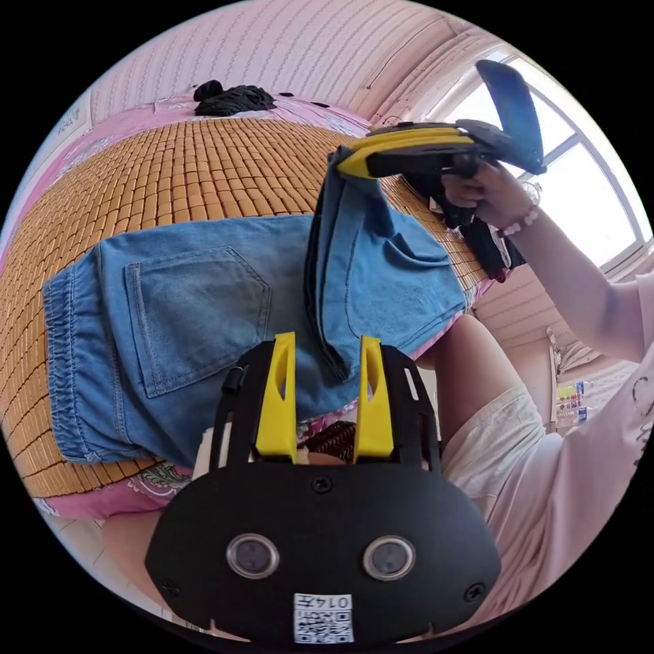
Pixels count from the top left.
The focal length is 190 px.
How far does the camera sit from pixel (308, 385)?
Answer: Roughly 186 mm.
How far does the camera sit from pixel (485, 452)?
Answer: Roughly 193 mm.
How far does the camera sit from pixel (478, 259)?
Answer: Roughly 614 mm.
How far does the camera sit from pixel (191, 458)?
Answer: Roughly 117 mm.
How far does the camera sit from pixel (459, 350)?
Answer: Roughly 371 mm.
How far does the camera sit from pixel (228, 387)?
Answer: Roughly 77 mm.
